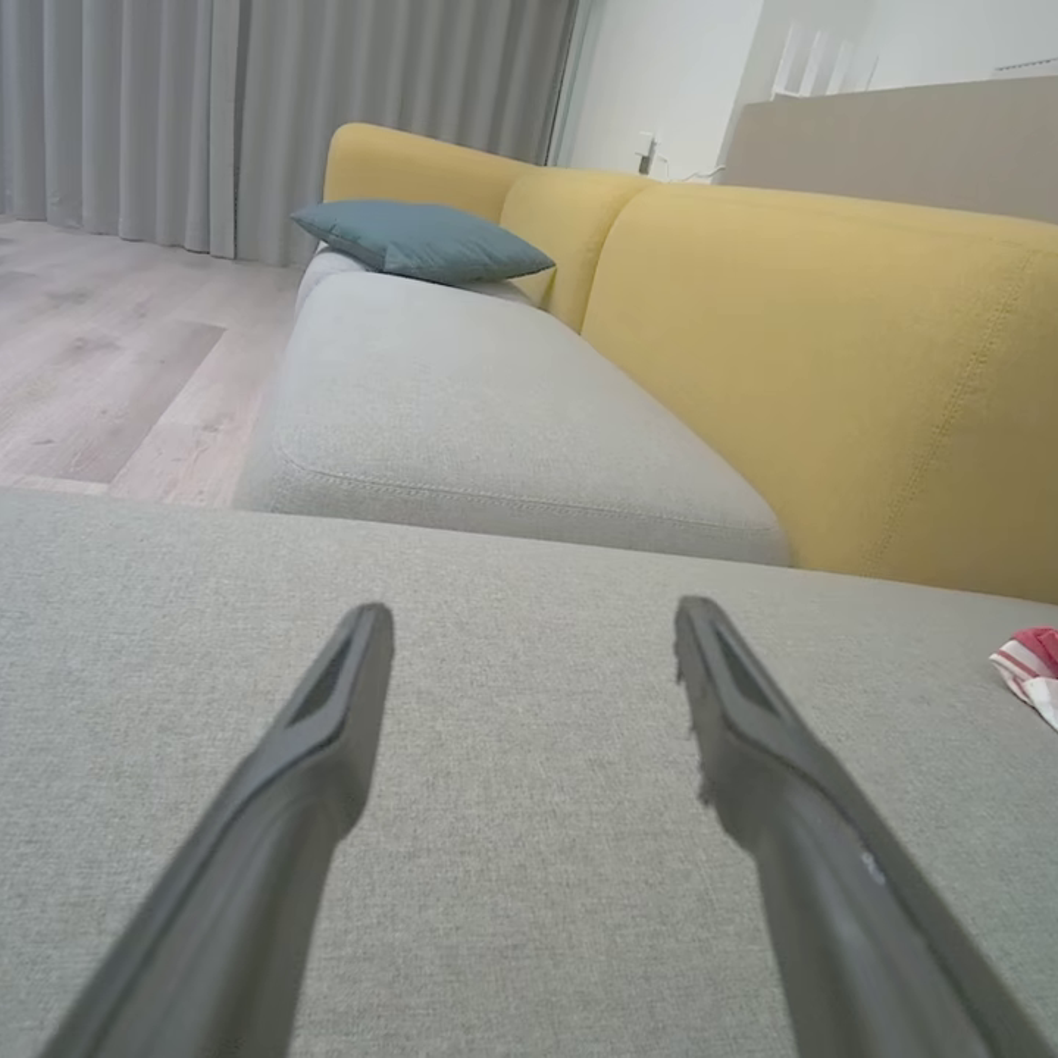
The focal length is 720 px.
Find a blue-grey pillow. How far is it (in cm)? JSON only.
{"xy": [415, 240], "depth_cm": 161.6}
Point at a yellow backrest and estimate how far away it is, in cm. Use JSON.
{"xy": [923, 362], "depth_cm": 68.2}
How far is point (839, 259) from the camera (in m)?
0.830
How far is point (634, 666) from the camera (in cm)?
36.5
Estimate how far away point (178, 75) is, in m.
3.022
